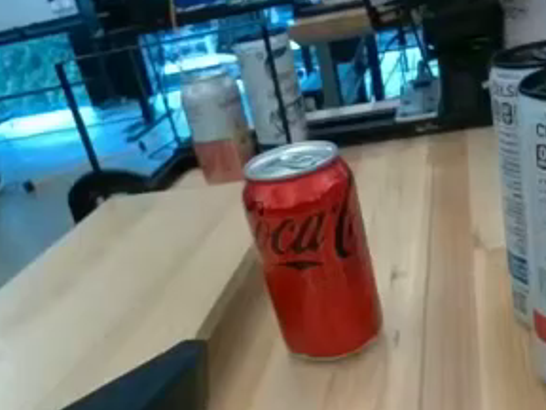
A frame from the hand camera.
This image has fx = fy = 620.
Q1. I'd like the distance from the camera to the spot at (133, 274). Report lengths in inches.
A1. 18.1

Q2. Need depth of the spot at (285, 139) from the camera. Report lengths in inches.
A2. 26.5

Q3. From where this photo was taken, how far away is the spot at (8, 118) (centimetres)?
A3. 434.9

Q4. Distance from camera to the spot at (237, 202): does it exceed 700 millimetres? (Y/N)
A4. N.

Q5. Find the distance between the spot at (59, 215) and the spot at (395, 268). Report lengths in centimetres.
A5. 306.0

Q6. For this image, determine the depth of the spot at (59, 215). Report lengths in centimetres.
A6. 329.4

